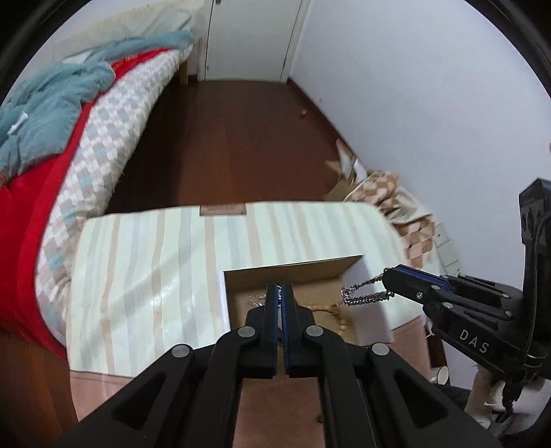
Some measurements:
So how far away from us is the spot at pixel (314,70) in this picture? 1349 mm.
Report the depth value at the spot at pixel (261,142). 1162 mm.
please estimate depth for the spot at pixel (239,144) 1116 mm.
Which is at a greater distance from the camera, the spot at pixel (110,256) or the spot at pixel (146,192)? The spot at pixel (146,192).
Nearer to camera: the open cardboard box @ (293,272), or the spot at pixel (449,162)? The open cardboard box @ (293,272).
